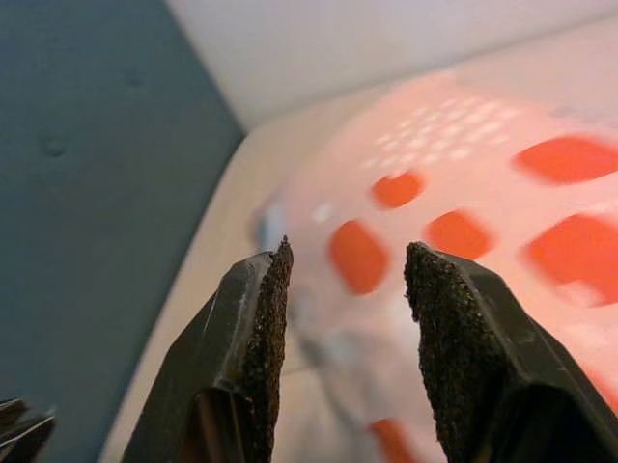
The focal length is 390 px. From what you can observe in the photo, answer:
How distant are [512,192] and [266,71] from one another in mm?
724

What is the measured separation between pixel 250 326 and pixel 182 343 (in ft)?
0.04

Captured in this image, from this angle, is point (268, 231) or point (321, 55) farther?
point (321, 55)

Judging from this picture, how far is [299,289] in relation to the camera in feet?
1.19

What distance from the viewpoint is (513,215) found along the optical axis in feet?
0.84

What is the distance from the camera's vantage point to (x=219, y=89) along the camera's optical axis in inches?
35.41

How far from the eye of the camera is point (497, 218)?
262mm

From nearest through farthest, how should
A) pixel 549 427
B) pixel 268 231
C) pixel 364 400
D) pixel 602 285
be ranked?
1. pixel 549 427
2. pixel 602 285
3. pixel 364 400
4. pixel 268 231

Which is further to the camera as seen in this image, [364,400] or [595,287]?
[364,400]

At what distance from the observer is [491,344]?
65mm

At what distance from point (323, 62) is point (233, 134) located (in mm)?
263

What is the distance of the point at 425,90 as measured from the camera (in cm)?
44.3

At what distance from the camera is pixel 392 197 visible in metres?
0.33

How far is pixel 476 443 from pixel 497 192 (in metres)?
0.24

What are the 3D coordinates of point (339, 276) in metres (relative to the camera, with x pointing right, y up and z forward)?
(0.025, -0.039, 0.319)

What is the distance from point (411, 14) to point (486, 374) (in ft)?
2.92

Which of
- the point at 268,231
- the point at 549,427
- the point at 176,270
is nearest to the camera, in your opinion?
the point at 549,427

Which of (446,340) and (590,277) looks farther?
(590,277)

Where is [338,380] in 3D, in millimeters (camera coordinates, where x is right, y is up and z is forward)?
(23, -117, 299)

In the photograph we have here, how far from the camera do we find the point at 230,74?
892 millimetres

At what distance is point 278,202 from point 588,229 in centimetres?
30.7

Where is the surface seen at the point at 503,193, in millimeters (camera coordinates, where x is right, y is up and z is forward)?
(137, 24, 274)

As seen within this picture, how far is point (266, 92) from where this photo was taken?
906 millimetres
